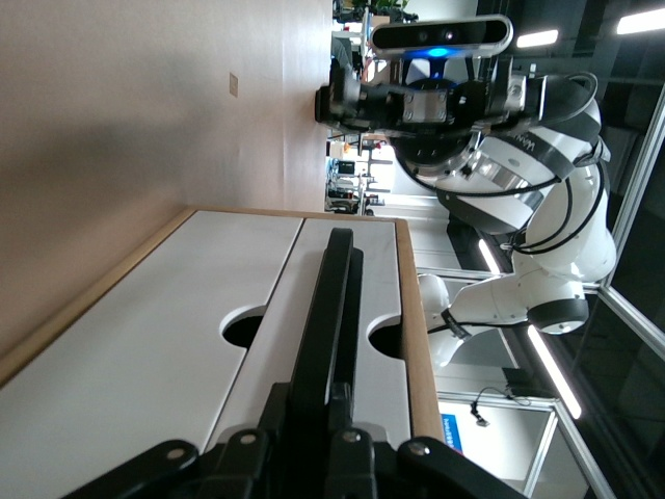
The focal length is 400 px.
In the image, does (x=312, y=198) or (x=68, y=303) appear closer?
(x=68, y=303)

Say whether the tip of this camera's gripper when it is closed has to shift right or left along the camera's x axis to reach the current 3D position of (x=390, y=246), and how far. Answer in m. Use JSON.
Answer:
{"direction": "right", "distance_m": 0.053}

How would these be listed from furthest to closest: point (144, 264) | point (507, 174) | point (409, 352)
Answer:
1. point (507, 174)
2. point (144, 264)
3. point (409, 352)

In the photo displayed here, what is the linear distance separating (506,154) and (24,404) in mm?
461

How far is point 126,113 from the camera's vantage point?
27.7cm

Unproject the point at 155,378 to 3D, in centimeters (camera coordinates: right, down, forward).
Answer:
(-8.5, 5.9, 18.9)

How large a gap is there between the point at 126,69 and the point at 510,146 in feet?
1.242

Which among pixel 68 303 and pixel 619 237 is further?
pixel 619 237

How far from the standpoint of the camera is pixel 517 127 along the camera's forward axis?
0.359 metres

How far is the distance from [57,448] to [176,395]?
4.6 centimetres

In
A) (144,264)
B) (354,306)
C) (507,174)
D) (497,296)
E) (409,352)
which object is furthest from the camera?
(497,296)

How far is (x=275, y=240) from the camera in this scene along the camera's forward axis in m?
0.328

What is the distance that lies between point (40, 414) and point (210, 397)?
7.1 cm

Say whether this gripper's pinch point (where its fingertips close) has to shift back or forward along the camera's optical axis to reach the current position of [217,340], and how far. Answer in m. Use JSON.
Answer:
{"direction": "forward", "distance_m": 0.051}

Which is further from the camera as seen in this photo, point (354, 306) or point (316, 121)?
point (316, 121)

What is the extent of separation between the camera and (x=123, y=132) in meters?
0.275

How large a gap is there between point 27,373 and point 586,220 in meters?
0.611

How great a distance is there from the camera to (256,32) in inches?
21.84

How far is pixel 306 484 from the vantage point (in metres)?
0.135

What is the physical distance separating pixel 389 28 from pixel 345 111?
0.076 m

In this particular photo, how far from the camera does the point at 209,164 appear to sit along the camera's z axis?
0.433 metres

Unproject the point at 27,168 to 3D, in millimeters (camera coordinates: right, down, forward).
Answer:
(-154, -43, 200)

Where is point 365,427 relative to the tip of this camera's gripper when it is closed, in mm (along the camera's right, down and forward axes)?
(22, 9, 1)

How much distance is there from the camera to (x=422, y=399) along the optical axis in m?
0.180

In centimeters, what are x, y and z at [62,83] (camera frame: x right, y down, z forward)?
(-14.9, -9.3, 21.8)

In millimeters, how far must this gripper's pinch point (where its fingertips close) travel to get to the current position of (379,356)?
53

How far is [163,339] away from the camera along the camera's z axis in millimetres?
214
